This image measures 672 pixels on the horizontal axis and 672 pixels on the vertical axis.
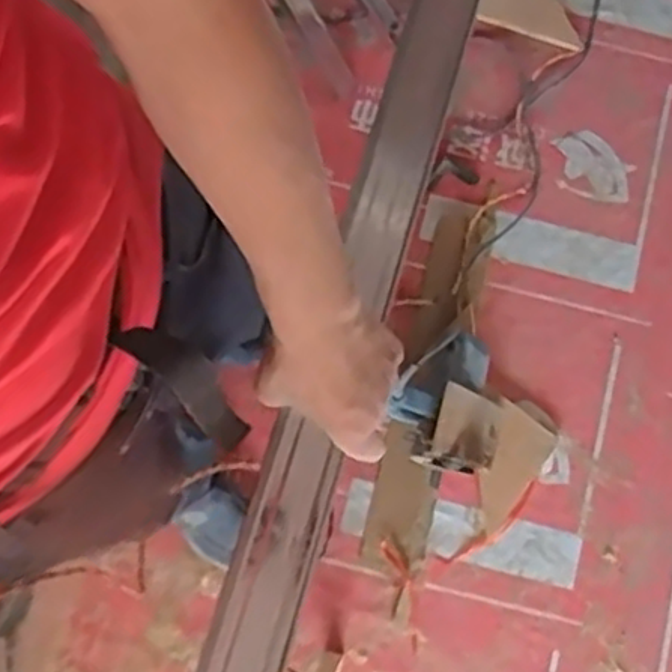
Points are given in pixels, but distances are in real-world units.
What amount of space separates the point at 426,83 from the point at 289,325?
293mm

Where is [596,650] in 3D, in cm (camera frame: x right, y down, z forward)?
(43.4, 51.4, 142.6)

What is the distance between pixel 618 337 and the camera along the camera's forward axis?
152.1 cm

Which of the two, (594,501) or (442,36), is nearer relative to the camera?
(442,36)

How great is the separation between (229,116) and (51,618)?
4.211ft

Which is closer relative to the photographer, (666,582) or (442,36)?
(442,36)

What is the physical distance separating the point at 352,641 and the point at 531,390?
51.0 centimetres

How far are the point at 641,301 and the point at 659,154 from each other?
31.1cm

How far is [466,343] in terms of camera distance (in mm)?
1423

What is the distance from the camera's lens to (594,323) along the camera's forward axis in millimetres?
1533

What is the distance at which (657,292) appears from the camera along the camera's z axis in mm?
1532

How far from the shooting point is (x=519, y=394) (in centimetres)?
151.3

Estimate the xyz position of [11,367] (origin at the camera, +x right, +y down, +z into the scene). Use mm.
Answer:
(-135, 12, 401)

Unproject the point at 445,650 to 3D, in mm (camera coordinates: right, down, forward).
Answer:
(191, 514, 1469)

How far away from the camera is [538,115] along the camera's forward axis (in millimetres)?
1611

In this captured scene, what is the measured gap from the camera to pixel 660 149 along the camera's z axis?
1.607 meters

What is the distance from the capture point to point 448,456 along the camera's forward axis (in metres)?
1.385

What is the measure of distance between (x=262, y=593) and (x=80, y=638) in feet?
3.249

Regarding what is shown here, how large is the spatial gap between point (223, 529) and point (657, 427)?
0.756m

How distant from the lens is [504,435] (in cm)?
149.0
